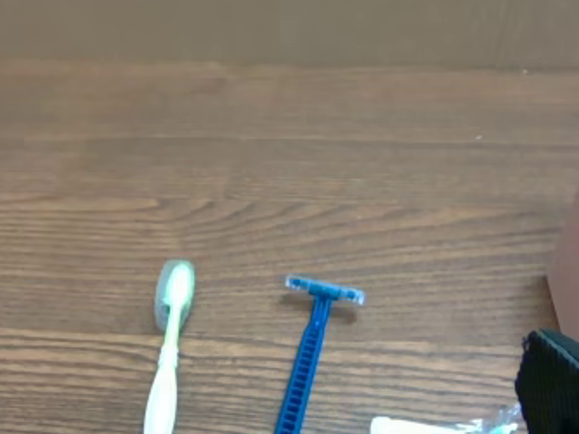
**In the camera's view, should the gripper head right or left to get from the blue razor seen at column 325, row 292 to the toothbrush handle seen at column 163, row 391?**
left

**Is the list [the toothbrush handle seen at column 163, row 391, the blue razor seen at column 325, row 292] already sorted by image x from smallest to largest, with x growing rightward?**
yes

